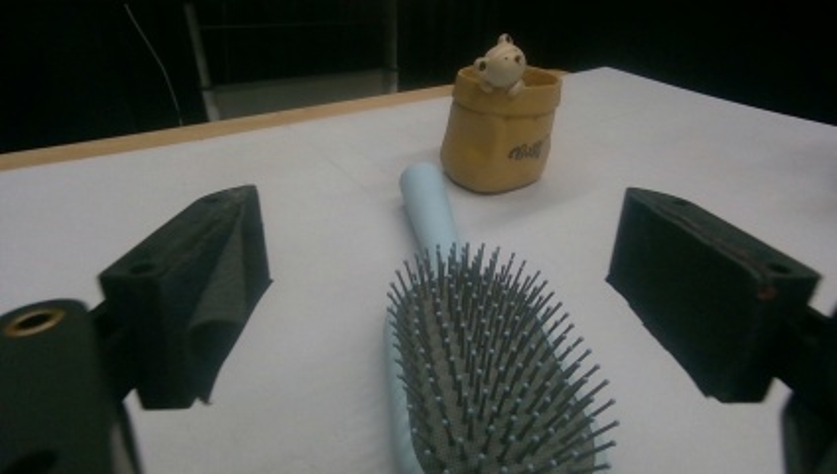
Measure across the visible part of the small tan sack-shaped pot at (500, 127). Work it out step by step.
True span ≈ 7.5 cm
Opposite edges: (449, 119), (550, 138)
Span in the image = √((550 - 449)² + (138 - 119)²) = 103 px
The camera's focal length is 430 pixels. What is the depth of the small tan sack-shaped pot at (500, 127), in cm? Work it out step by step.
Distance = focal length × true span / span in the image = 430 × 7.5 / 103 = 31.3 cm
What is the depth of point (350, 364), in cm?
18.8
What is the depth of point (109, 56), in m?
1.284
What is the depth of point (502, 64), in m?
0.263
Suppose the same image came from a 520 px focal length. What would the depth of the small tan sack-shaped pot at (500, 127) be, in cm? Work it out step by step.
Distance = focal length × true span / span in the image = 520 × 7.5 / 103 = 37.9 cm
